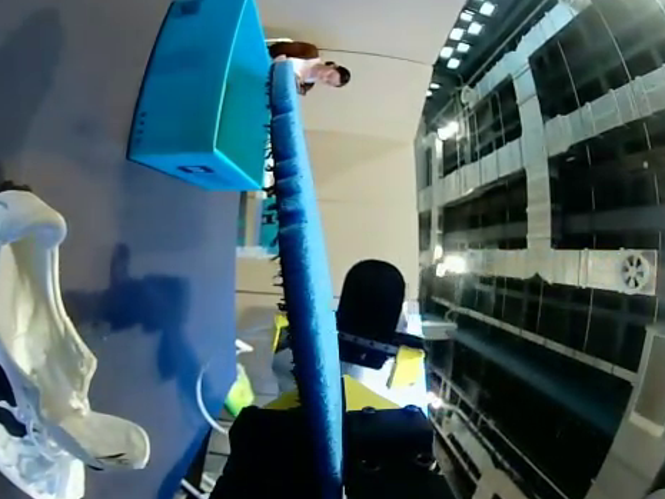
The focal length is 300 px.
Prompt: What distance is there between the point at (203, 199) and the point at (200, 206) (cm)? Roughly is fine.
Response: Close to 3 cm.

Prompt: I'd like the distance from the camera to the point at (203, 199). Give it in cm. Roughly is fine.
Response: Estimated at 68 cm.

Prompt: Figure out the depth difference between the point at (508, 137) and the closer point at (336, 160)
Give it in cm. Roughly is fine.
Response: 169 cm, approximately.

